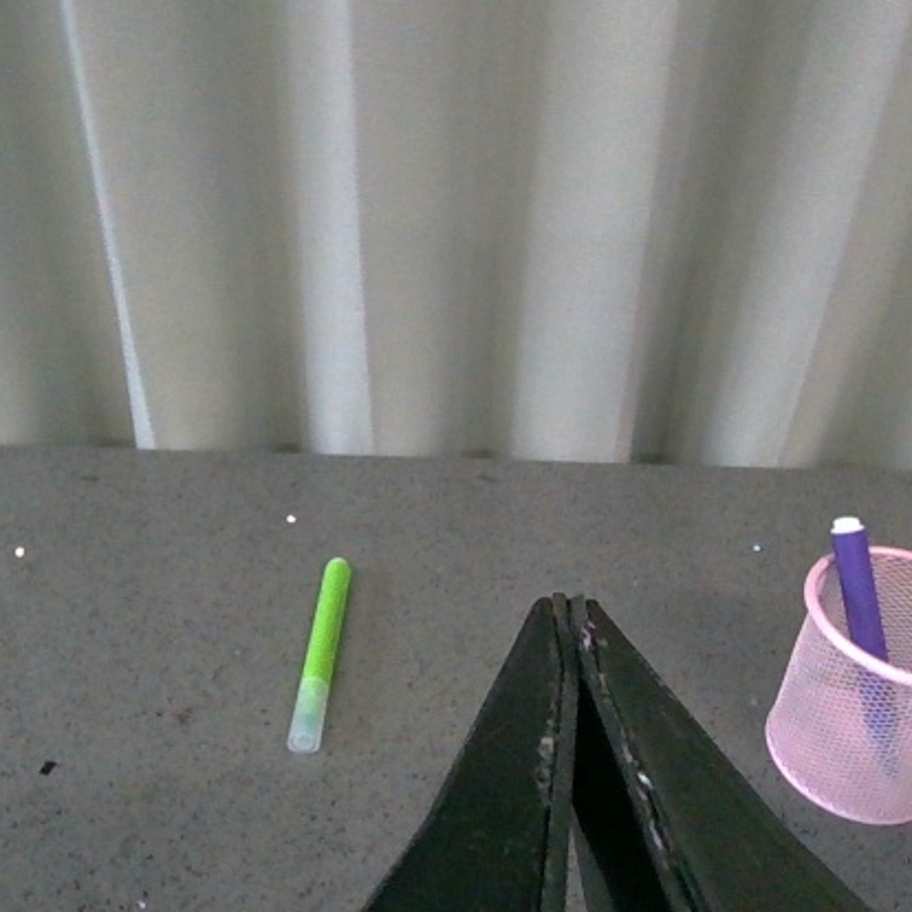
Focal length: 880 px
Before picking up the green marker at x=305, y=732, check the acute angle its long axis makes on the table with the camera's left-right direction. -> approximately 89 degrees
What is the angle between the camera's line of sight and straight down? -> approximately 59 degrees
